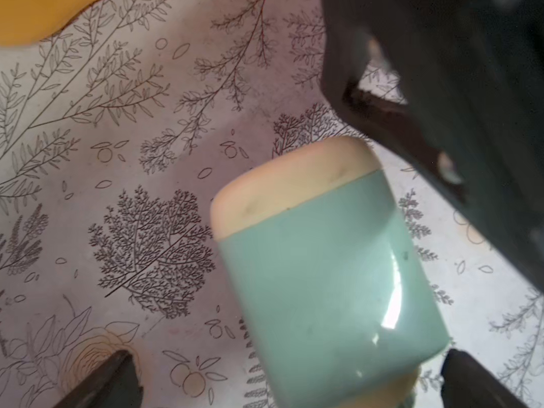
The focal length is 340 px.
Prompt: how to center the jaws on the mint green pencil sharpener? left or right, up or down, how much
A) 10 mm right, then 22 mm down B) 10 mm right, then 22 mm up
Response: B)

